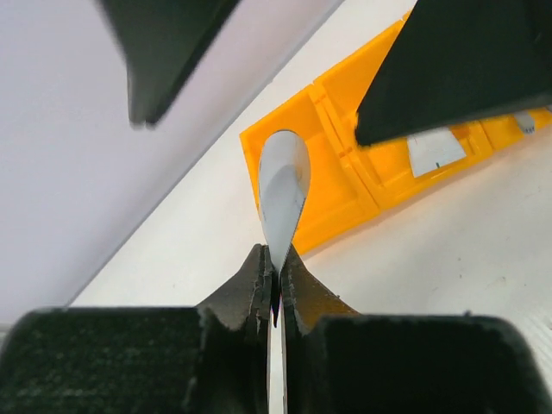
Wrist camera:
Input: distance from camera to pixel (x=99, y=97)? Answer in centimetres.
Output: About 51.4 centimetres
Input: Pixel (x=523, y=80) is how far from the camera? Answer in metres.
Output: About 0.080 metres
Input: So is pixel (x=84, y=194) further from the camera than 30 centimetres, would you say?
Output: Yes
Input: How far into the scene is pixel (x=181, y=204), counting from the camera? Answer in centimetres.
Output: About 61.5 centimetres
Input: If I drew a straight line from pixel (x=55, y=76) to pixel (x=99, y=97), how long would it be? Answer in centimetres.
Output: About 6.1 centimetres
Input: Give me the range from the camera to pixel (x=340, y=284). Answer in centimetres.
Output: About 39.2 centimetres
